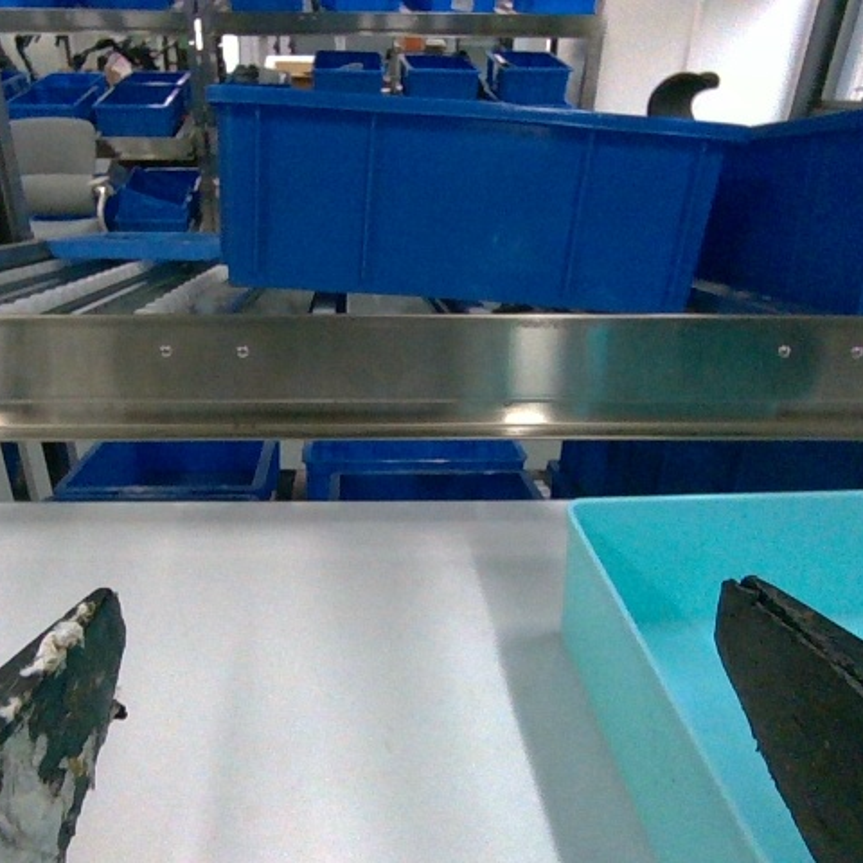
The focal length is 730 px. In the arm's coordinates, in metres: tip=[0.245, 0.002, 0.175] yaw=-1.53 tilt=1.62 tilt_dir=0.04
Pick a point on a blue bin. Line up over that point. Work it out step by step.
Blue bin: pixel (637, 684)
Where the gripper would land: below the image
Offset right in the image: about 0.125 m
Offset up in the image: about 0.179 m
Image right, in the arm's axes = (cos(yaw), sin(yaw)) = (cos(-1.53), sin(-1.53)) = (0.041, -0.999)
Image up, in the arm's axes = (-sin(yaw), cos(yaw)) = (0.999, 0.041)
Move = offset right * image right + offset up * image up = 0.125 * (0.041, -0.999) + 0.179 * (0.999, 0.041) = (0.184, -0.118) m
Goal = tip + move = (0.245, 0.002) + (0.184, -0.118) = (0.429, -0.116) m
Length of the move = sqrt(0.184^2 + (-0.118)^2) = 0.219 m
Lined up before moving (within 0.02 m)? 0.219 >= 0.02, so no
